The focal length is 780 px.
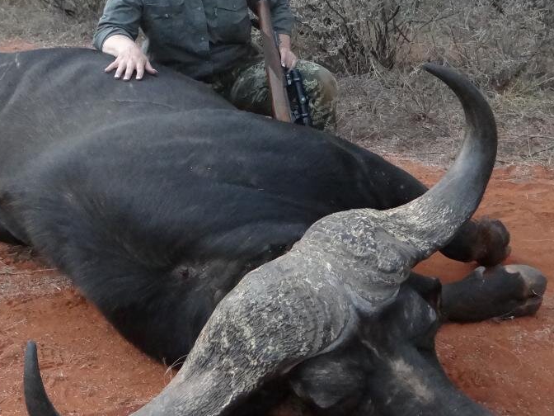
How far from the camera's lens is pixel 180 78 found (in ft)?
11.7

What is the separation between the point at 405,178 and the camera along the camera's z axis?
3.11 meters

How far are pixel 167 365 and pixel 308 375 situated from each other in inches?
27.7

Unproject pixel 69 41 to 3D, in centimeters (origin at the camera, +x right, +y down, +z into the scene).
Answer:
(-232, -186, 858)

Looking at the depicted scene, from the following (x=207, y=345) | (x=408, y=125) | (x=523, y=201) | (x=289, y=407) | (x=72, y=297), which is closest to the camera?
(x=207, y=345)

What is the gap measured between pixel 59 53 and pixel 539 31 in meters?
3.63

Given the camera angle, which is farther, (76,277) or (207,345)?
(76,277)

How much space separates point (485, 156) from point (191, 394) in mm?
1117

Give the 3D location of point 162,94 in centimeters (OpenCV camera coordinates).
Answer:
(-49, -49, 331)

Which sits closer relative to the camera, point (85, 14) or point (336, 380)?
point (336, 380)

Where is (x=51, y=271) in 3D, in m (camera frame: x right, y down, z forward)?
(-1.04, 0.29, 3.56)

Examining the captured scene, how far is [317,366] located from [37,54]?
2489mm

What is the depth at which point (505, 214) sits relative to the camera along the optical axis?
3925 mm

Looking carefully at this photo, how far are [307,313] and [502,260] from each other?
1640mm

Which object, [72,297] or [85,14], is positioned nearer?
[72,297]

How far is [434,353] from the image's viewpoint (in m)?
2.22

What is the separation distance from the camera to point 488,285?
9.72ft

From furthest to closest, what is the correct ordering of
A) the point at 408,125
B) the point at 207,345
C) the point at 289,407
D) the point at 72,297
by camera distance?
the point at 408,125 > the point at 72,297 > the point at 289,407 > the point at 207,345

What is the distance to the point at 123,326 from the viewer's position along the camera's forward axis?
260cm

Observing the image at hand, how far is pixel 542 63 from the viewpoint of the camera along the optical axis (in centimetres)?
588

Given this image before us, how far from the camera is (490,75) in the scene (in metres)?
5.65

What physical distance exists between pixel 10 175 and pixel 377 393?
188cm

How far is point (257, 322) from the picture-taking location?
194 centimetres
